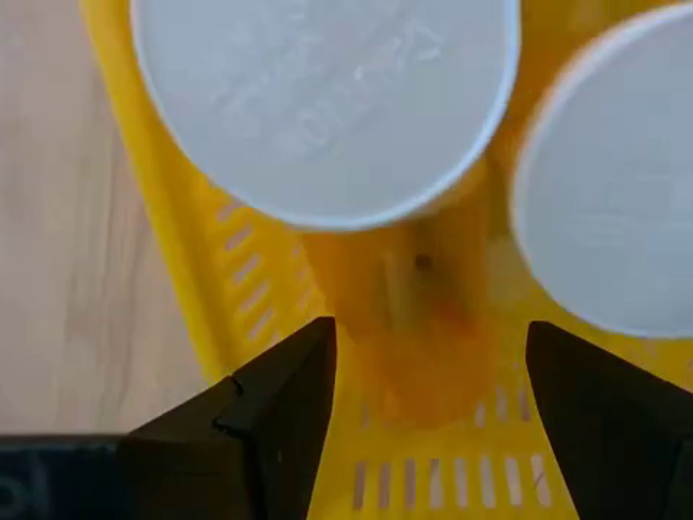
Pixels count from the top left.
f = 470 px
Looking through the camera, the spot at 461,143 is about 5.3 centimeters away.
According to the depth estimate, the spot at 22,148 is 14.1 centimeters from the camera.
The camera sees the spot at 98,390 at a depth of 18.1 centimeters.
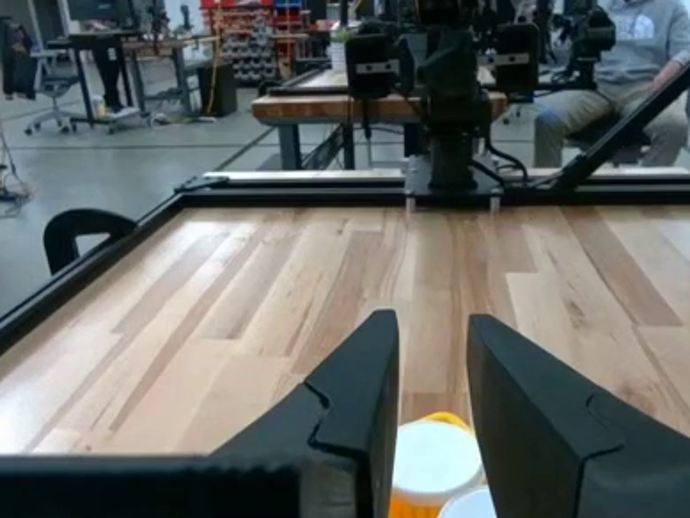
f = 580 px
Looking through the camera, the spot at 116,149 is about 467.5 centimeters away.
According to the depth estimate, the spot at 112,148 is 475.5 centimeters from the camera.
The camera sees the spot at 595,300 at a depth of 49.3 centimeters.
